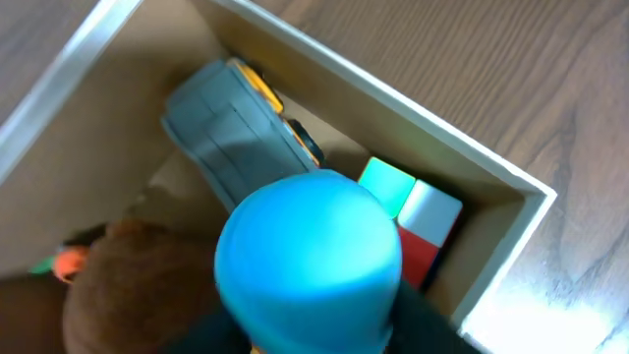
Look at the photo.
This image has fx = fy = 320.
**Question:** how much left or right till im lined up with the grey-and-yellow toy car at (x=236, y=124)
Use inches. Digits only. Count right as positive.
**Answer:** -1.4

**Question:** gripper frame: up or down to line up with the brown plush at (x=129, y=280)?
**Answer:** down

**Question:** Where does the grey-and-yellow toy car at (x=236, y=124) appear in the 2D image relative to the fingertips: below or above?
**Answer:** above

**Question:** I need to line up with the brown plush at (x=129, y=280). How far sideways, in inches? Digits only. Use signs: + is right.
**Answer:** -3.3

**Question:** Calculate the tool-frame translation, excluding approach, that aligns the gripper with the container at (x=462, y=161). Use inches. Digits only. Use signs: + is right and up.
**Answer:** 2.1, 1.0

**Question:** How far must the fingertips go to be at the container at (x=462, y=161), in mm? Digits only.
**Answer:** 71

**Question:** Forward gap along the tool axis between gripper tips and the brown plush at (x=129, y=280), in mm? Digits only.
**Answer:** 38

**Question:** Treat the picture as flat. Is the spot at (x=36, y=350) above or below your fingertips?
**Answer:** below

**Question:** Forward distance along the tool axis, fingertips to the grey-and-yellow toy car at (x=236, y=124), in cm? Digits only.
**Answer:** 7.3

